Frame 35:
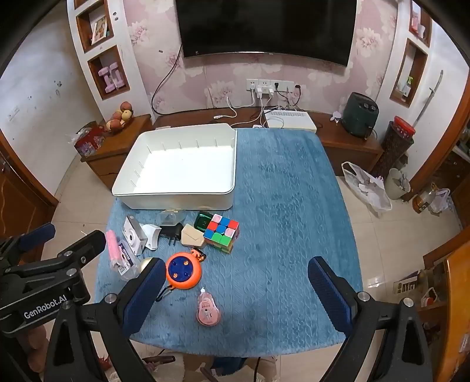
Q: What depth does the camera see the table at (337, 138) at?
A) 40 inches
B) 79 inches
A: A)
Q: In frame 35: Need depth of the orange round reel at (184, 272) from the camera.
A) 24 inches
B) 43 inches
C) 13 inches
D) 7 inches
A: C)
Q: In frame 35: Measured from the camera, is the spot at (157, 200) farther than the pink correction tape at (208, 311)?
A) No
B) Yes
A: B)
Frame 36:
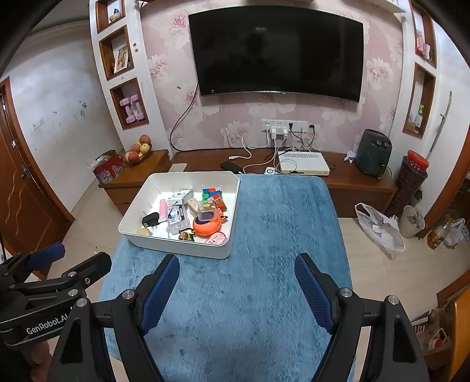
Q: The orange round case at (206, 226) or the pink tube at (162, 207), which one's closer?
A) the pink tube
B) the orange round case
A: B)
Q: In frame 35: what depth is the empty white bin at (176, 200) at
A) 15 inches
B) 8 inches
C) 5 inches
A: A)
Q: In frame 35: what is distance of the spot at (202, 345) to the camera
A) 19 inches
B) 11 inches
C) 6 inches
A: B)
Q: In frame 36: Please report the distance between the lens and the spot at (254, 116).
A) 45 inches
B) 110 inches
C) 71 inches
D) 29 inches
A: A)
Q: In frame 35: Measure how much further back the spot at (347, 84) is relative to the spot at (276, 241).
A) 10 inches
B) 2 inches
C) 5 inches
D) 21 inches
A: D)
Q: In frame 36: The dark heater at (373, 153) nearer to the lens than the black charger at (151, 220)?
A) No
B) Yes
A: A)
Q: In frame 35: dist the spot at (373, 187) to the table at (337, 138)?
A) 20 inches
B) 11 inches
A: A)
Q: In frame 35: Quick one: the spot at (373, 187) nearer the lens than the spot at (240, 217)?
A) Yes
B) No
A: B)
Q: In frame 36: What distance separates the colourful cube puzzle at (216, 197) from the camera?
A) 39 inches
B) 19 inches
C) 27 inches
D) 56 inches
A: B)
